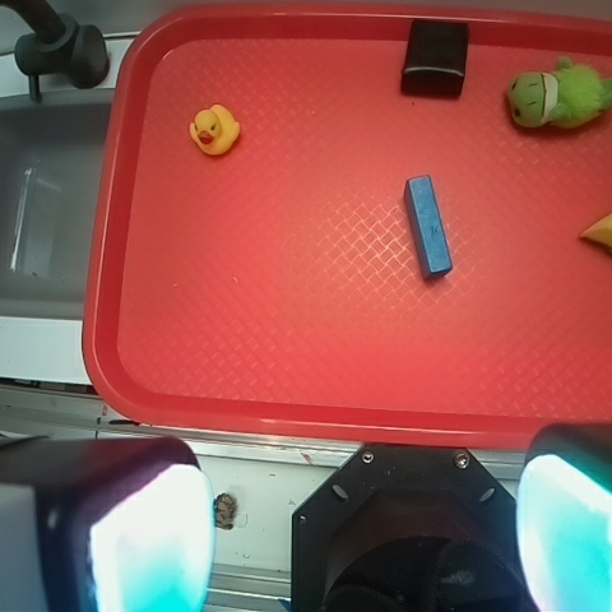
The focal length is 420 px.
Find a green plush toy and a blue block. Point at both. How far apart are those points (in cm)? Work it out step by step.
Green plush toy: at (568, 96), depth ≈ 26.2 cm
Blue block: at (420, 198), depth ≈ 26.6 cm
Offset across the image ≈ 11.9 cm
Depth offset = 26.6 - 26.2 = 0.4 cm
Total distance = √(offset across the image² + depth offset²) = √(11.9² + 0.4²) = 11.9 cm
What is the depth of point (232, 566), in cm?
27.9
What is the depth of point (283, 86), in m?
0.307
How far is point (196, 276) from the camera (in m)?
0.296
